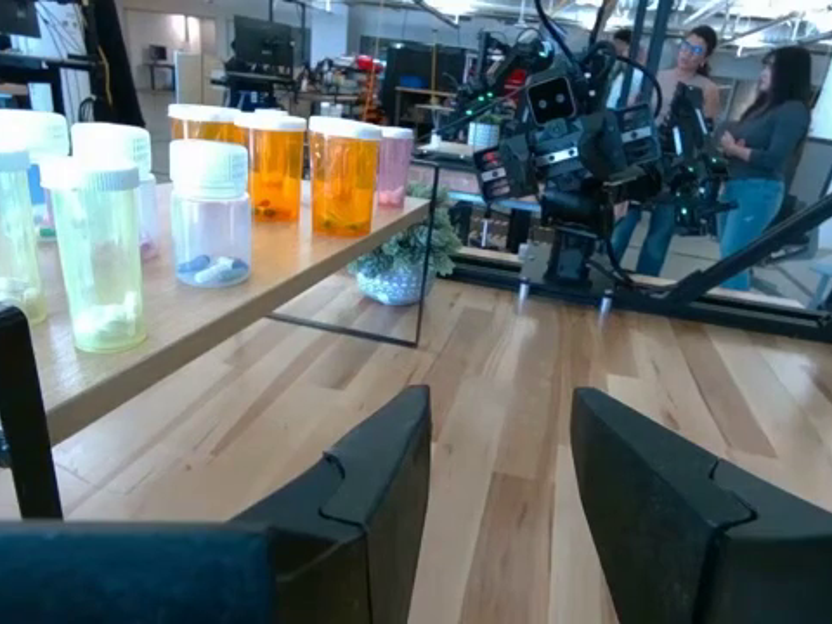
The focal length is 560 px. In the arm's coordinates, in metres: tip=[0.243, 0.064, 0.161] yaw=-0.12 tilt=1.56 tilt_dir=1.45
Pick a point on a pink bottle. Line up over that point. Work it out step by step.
Pink bottle: at (396, 148)
Spot straight below the gripper: below the picture
Offset right in the picture ≈ -0.064 m
Offset up in the picture ≈ 0.388 m
Picture right, in the arm's axes = (cos(yaw), sin(yaw)) = (cos(-0.12), sin(-0.12)) = (0.993, -0.120)
Picture up, in the arm's axes = (-sin(yaw), cos(yaw)) = (0.120, 0.993)
Move = offset right × picture right + offset up × picture up = -0.064 × (0.993, -0.120) + 0.388 × (0.120, 0.993) = (-0.017, 0.393) m
New position = tip + move = (0.243, 0.064) + (-0.017, 0.393) = (0.226, 0.457) m
Distance to move = √((-0.017)² + 0.393²) = 0.393 m
Already lined up (within 0.02 m)? 0.393 ≥ 0.02, so no
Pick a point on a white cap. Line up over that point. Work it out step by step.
White cap: at (207, 162)
Spot straight below the gripper: below the picture
Offset right in the picture ≈ -0.118 m
Offset up in the picture ≈ 0.146 m
Picture right, in the arm's axes = (cos(yaw), sin(yaw)) = (cos(-0.12), sin(-0.12)) = (0.993, -0.120)
Picture up, in the arm's axes = (-sin(yaw), cos(yaw)) = (0.120, 0.993)
Move = offset right × picture right + offset up × picture up = -0.118 × (0.993, -0.120) + 0.146 × (0.120, 0.993) = (-0.100, 0.159) m
New position = tip + move = (0.243, 0.064) + (-0.100, 0.159) = (0.143, 0.223) m
Distance to move = √((-0.100)² + 0.159²) = 0.188 m
Already lined up (within 0.02 m)? 0.188 ≥ 0.02, so no
